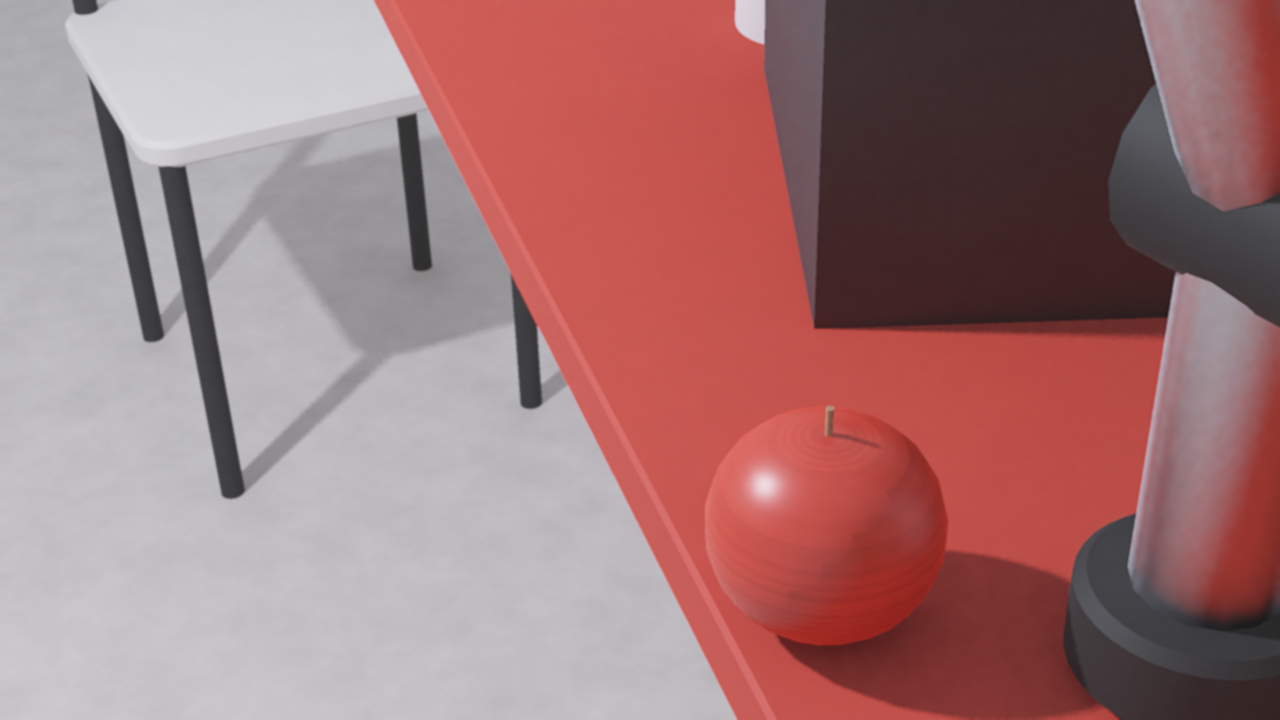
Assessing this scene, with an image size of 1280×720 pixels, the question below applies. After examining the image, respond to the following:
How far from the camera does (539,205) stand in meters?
0.846

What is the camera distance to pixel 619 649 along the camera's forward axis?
6.103ft

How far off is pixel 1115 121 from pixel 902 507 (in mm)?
228

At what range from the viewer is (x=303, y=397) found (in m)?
2.258

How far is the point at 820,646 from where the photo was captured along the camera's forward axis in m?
0.590

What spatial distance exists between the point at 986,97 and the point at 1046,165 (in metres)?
0.040

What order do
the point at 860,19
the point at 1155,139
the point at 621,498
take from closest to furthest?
1. the point at 1155,139
2. the point at 860,19
3. the point at 621,498

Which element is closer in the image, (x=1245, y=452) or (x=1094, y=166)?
(x=1245, y=452)

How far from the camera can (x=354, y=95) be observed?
1916mm

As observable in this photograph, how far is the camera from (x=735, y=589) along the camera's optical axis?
0.568 meters

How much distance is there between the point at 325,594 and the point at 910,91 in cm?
137.5

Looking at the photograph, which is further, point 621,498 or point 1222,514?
point 621,498

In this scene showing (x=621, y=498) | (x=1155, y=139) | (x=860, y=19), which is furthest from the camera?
(x=621, y=498)

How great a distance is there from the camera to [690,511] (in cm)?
65.1

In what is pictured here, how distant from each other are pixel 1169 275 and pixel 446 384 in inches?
63.15

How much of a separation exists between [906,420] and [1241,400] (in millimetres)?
209

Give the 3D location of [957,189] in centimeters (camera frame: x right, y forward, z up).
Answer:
(12.6, 71.6, 6.8)

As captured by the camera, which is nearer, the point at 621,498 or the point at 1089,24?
the point at 1089,24

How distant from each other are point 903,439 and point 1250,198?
15.2 centimetres

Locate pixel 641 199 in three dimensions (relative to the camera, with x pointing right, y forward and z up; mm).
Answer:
(1, 848, 76)

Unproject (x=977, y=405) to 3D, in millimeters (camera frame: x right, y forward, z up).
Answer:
(132, 702, -18)

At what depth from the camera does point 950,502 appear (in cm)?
65.2

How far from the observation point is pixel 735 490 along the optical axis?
0.564m
